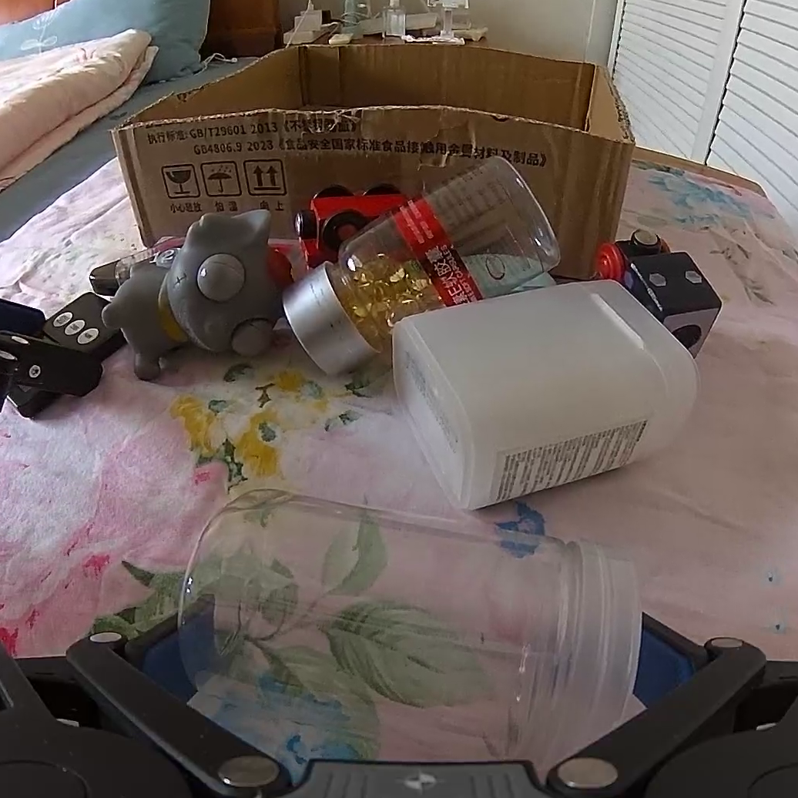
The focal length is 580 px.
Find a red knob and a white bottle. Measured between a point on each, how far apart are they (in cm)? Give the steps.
Red knob: at (608, 262), depth ≈ 20.5 cm
White bottle: at (548, 392), depth ≈ 15.4 cm
Offset in the image plane ≈ 7.2 cm
Depth offset = 20.5 - 15.4 = 5.1 cm
Straight-line distance = √(offset in the image plane² + depth offset²) = √(7.2² + 5.1²) = 8.8 cm
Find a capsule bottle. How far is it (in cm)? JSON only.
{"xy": [432, 273], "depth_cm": 17.6}
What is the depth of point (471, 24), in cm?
112.7
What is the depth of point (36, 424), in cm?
19.9
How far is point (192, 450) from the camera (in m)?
0.189
